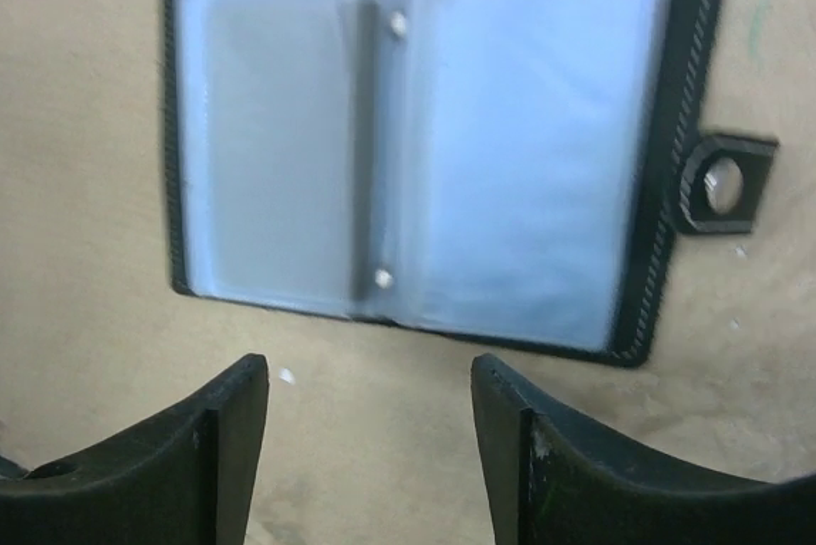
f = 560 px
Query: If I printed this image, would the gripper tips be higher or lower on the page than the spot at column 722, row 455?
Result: Higher.
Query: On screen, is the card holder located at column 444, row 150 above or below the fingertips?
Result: Above.
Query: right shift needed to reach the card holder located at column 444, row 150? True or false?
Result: True.
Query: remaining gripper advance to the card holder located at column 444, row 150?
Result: Approx. 4.7 cm.
